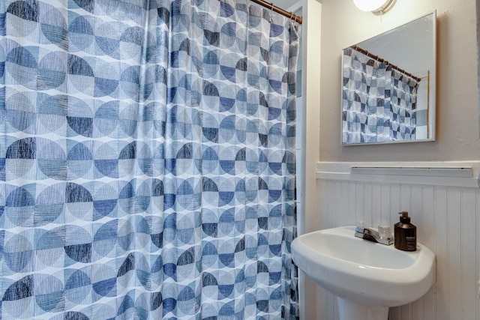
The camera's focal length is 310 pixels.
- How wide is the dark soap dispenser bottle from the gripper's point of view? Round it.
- Probably around 0.1 m.
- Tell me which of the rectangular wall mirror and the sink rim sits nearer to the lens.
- The sink rim is closest.
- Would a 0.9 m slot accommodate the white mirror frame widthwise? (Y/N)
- Y
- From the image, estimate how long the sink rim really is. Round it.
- Approximately 0.5 m.
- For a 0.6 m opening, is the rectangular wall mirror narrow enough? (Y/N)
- Y
